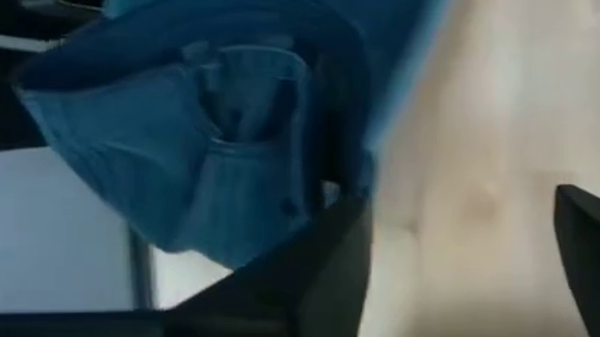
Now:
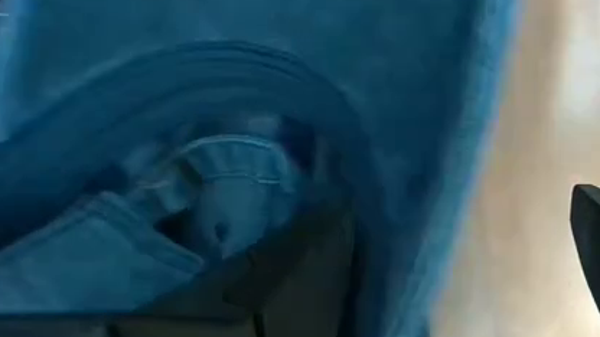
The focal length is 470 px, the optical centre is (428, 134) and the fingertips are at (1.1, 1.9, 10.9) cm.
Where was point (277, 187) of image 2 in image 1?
[289, 83]
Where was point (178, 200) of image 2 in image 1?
[214, 83]
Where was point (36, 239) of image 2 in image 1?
[124, 85]
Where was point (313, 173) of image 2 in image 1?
[314, 75]
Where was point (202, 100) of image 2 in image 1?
[245, 18]
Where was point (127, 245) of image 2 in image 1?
[179, 104]
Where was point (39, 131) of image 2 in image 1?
[140, 15]
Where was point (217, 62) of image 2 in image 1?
out of view
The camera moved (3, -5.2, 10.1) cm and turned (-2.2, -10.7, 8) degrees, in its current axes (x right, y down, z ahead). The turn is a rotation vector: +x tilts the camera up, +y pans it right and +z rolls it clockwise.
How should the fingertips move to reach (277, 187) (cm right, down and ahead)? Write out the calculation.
Match in image 1: (289, 83)
Lens distortion: small
Without the rotation = (289, 83) rotated by (2.2, 10.7, -8) degrees = (373, 80)
Parallax in y = 80 - 187 = -107 px
Pixels from centre = 80 - 134 = -54 px
Depth = (focal length * move down - pixels from centre * move ahead) / parallax = (470 * (-5.2) - (-54) * 10.1) / (-107) = (-2444 - (-545.4)) / (-107) = -1898.6 / (-107) = 17.7 cm
Right of the camera = (x - centre x) * depth / focal length = (277 - 428) * 17.7 / 470 = -5.7 cm
Down from the camera = (y - centre y) * depth / focal length = (187 - 134) * 17.7 / 470 = 2.0 cm
From the fingertips = (right, down, depth) - fingertips = (-5.7, 2.0, 17.7) - (1.1, 1.9, 10.9) = (-6.8, 0.1, 6.8) cm
Would the fingertips close on that exact spot? no
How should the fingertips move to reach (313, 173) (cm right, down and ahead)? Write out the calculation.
Match in image 1: (314, 75)
Lens distortion: small
Without the rotation = (314, 75) rotated by (2.2, 10.7, -8) degrees = (395, 69)
Parallax in y = 69 - 173 = -104 px
Pixels from centre = 69 - 134 = -65 px
Depth = (focal length * move down - pixels from centre * move ahead) / parallax = (470 * (-5.2) - (-65) * 10.1) / (-104) = (-2444 - (-656.5)) / (-104) = -1787.5 / (-104) = 17.2 cm
Right of the camera = (x - centre x) * depth / focal length = (313 - 428) * 17.2 / 470 = -4.2 cm
Down from the camera = (y - centre y) * depth / focal length = (173 - 134) * 17.2 / 470 = 1.4 cm
From the fingertips = (right, down, depth) - fingertips = (-4.2, 1.4, 17.2) - (1.1, 1.9, 10.9) = (-5.3, -0.5, 6.3) cm
Would the fingertips close on that exact spot? no
